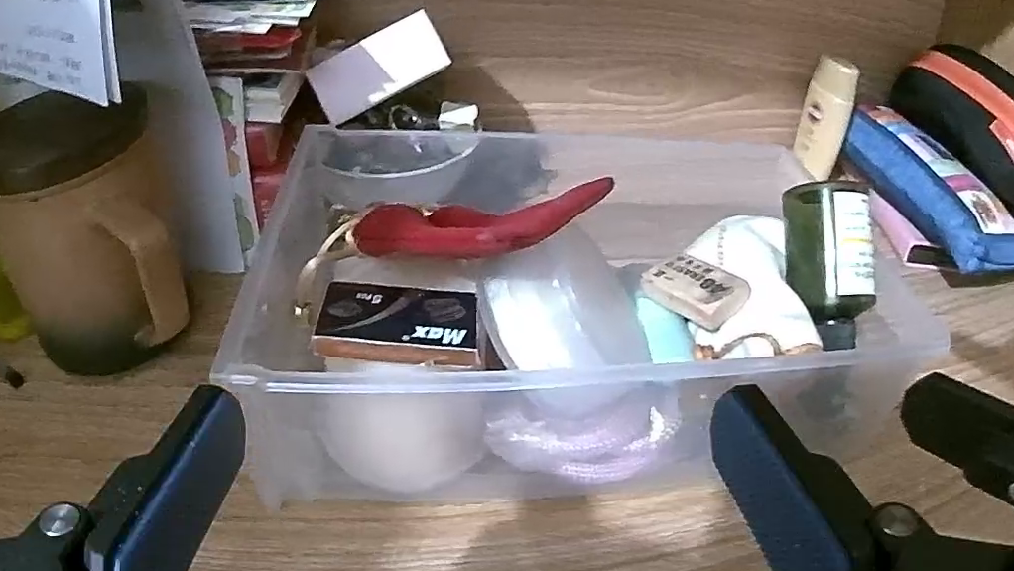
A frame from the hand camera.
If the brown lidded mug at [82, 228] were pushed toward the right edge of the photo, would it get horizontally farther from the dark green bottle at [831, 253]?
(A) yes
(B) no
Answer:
B
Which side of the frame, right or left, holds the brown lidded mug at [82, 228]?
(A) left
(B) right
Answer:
A
